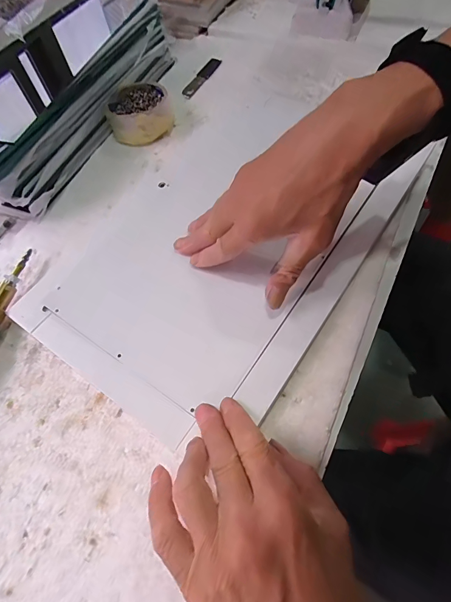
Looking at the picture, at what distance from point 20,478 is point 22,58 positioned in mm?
1579

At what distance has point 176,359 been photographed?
11.85 inches

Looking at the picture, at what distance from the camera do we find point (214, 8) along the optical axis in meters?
0.851

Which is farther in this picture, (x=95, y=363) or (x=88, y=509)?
(x=95, y=363)

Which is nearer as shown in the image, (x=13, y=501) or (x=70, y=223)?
(x=13, y=501)

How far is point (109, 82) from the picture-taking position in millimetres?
469

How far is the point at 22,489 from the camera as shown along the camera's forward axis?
0.268 meters

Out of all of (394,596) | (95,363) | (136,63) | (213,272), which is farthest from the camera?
(136,63)

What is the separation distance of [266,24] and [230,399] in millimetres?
660

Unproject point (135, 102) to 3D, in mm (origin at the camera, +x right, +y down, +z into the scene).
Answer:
(-124, -274, 483)

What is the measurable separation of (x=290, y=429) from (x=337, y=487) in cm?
30.3

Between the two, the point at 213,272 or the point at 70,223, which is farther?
the point at 70,223

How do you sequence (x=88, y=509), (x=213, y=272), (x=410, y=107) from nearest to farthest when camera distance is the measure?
(x=410, y=107), (x=88, y=509), (x=213, y=272)

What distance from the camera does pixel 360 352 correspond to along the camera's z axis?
0.313m

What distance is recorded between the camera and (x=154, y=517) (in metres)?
0.204

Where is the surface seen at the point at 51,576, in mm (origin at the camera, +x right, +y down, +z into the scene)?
(-118, 187, 237)

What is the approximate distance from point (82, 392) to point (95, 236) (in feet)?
0.570

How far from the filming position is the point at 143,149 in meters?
0.464

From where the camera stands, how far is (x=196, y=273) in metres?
0.340

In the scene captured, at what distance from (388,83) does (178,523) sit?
11.57 inches

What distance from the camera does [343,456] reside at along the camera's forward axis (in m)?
0.530

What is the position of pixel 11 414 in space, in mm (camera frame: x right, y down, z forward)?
(-183, 97, 299)

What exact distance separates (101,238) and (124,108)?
0.223 meters
